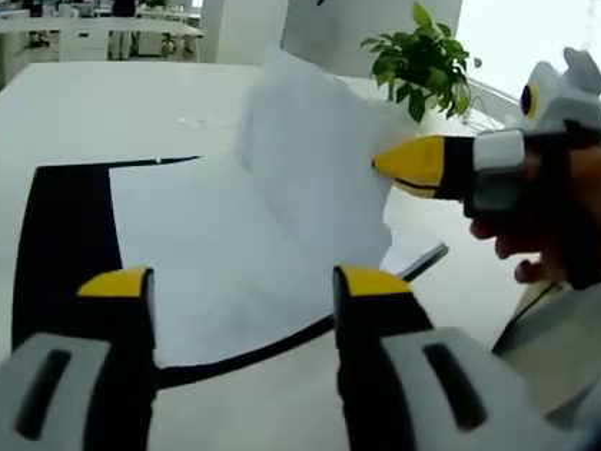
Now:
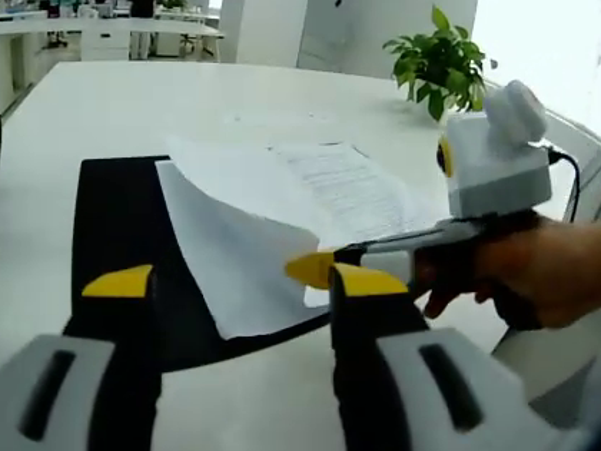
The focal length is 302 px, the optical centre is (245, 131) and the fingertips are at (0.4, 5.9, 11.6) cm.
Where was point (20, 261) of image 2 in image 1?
out of view
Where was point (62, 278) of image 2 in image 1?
[7, 292]
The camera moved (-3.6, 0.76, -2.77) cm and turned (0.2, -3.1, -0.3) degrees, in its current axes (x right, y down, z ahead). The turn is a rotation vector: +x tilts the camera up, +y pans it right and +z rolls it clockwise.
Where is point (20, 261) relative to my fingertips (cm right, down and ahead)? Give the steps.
In image 1: out of view, so can't triangulate
Estimated depth ~ 21.3 cm
Right of the camera ~ -21.9 cm
Down from the camera ~ 12.7 cm
From the fingertips = (right, down, depth) - fingertips = (-21.9, 12.7, 21.3) - (0.4, 5.9, 11.6) = (-22.3, 6.8, 9.7) cm
If I closed now, would that point be between the fingertips? no
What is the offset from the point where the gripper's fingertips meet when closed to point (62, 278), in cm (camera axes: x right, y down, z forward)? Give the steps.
In image 1: (7, 292)
Lens distortion: too large to triangulate
Estimated depth ~ 21.4 cm
Right of the camera ~ -16.7 cm
Down from the camera ~ 13.4 cm
From the fingertips = (right, down, depth) - fingertips = (-16.7, 13.4, 21.4) - (0.4, 5.9, 11.6) = (-17.1, 7.5, 9.8) cm
If I closed now, would that point be between the fingertips? no
